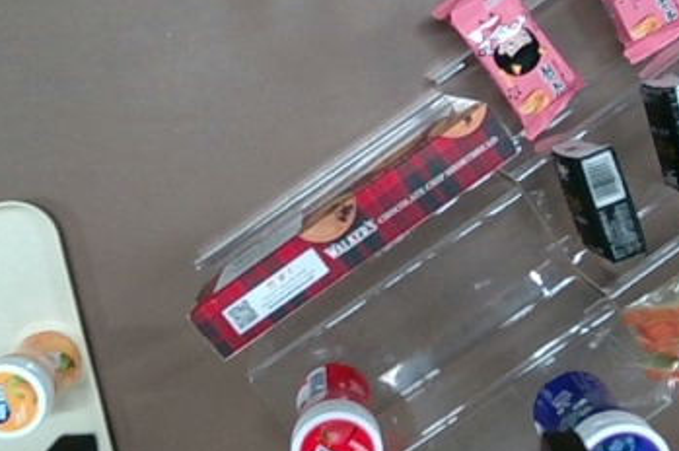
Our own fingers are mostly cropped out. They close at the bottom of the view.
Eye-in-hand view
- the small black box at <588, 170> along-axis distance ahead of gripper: 30.9 centimeters
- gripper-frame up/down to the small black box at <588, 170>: 2.1 centimeters up
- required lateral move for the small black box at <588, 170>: Right
